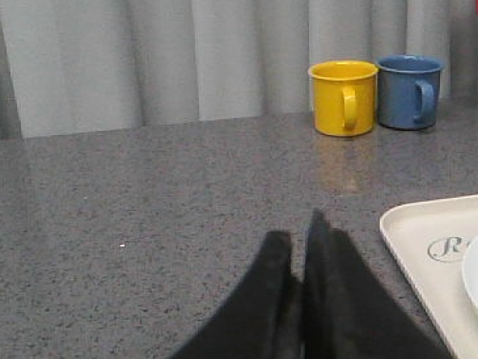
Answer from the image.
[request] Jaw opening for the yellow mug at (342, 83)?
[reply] 6.7 cm.
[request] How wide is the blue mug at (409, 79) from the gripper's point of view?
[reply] 6.7 cm.
